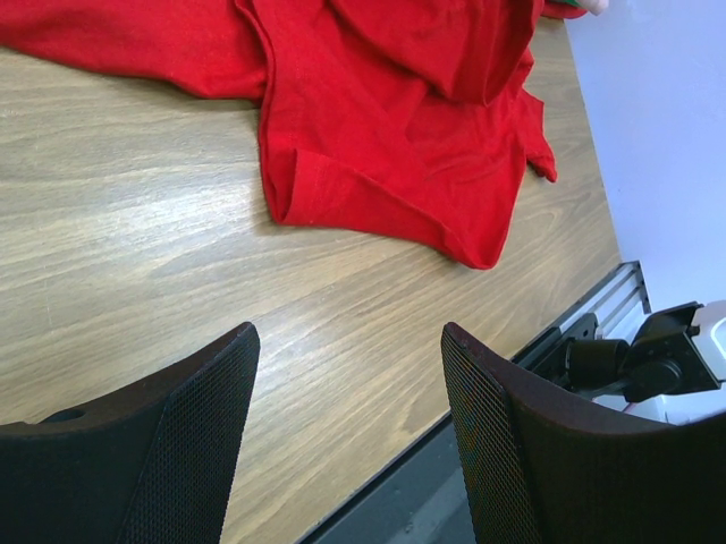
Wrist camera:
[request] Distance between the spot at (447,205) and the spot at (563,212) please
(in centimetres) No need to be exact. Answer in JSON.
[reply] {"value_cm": 27}
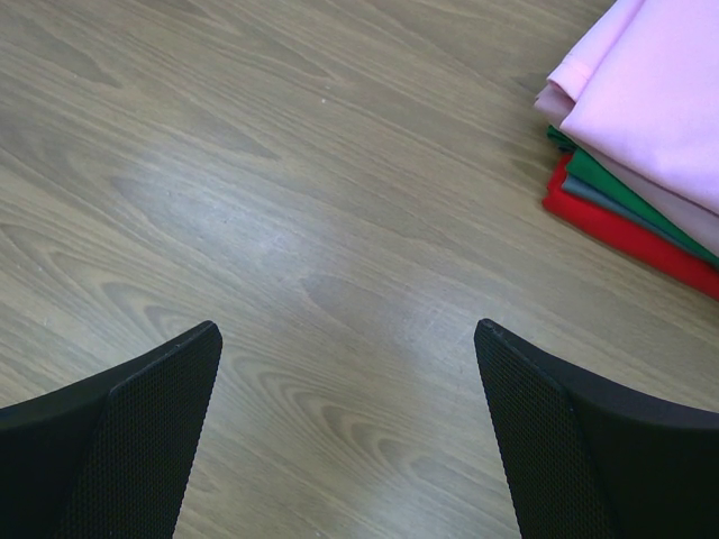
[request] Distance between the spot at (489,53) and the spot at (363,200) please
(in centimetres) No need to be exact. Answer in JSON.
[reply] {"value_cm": 15}
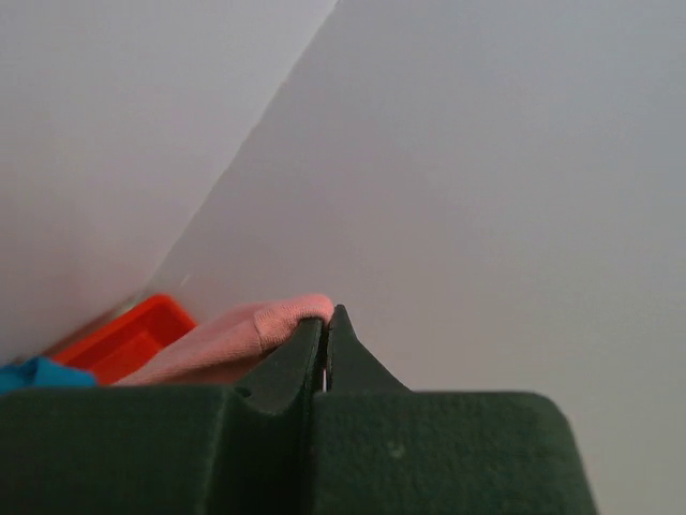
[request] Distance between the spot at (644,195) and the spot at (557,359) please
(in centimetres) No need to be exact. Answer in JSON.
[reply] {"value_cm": 19}
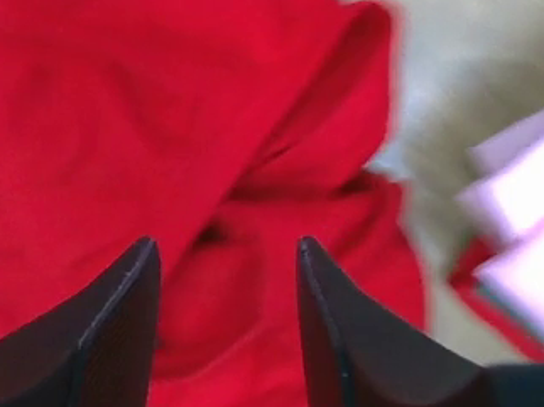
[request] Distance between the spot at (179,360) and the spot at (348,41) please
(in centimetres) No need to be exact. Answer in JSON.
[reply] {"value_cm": 15}
